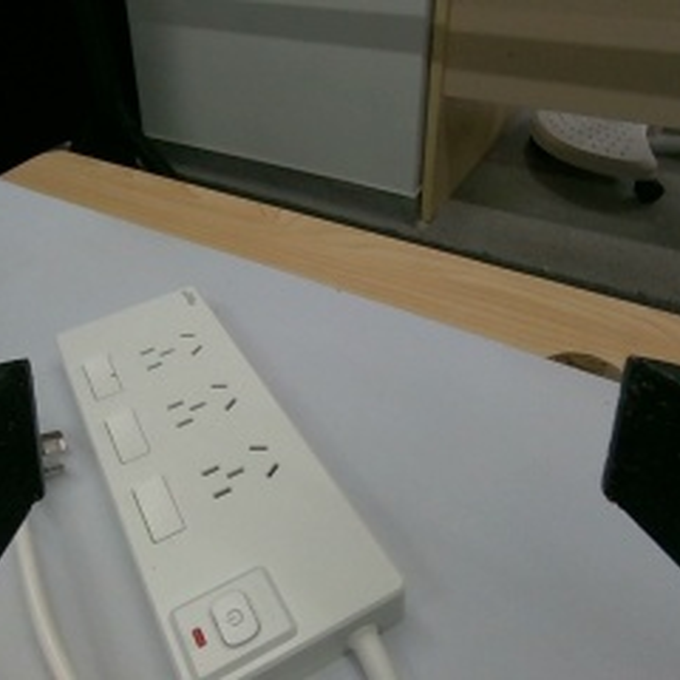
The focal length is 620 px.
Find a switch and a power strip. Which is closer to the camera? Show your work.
Switch: pixel (154, 500), depth ≈ 25.6 cm
Power strip: pixel (270, 576), depth ≈ 22.6 cm
Comparison: 22.6 < 25.6
Closer: power strip
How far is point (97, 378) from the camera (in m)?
0.312
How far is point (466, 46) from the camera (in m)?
1.259
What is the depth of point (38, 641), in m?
0.241
